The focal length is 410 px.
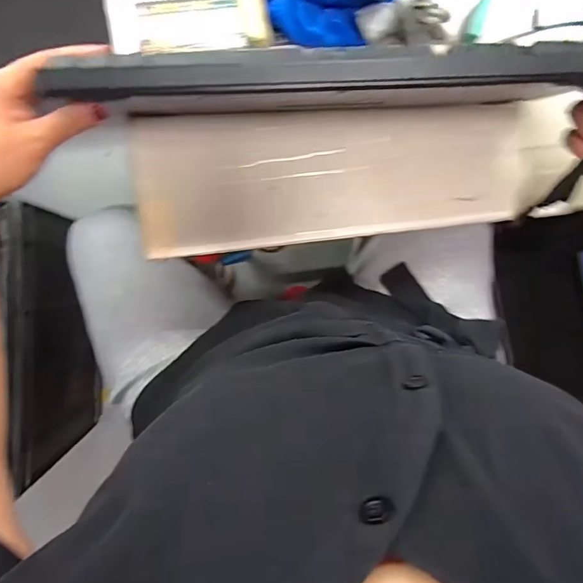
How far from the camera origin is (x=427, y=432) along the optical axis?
0.609ft

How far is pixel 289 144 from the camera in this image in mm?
459

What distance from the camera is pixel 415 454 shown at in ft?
0.578

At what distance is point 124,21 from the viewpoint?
412mm

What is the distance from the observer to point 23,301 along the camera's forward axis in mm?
751

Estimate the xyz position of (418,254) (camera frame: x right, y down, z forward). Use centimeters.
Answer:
(15.0, -4.4, 48.2)

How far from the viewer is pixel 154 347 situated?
0.522 metres

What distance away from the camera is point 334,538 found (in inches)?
6.07

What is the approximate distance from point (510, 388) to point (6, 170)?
0.364m

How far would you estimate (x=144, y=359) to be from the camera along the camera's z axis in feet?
1.710

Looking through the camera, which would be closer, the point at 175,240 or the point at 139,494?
the point at 139,494

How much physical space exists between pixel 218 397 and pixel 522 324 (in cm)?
80.0

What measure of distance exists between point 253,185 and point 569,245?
0.603m

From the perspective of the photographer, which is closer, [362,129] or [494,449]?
[494,449]

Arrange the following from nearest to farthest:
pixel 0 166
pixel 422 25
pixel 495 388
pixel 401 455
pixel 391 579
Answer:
1. pixel 391 579
2. pixel 401 455
3. pixel 495 388
4. pixel 0 166
5. pixel 422 25

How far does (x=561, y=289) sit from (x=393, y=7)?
626mm

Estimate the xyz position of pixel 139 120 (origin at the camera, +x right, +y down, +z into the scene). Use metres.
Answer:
(-0.150, -0.169, 0.407)

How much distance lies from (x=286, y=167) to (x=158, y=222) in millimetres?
153

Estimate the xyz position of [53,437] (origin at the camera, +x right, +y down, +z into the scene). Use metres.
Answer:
(-0.459, 0.281, 0.824)

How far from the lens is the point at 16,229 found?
74.3cm

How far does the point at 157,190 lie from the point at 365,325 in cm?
25.2

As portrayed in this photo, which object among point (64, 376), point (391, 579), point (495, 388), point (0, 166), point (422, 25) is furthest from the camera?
point (64, 376)
